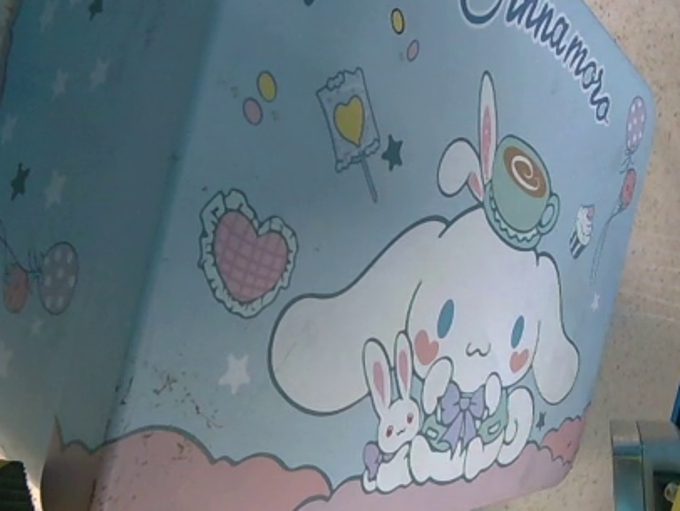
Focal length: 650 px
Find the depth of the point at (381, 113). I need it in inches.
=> 4.3
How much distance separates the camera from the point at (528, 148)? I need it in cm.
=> 14.9
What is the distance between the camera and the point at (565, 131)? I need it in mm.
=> 161
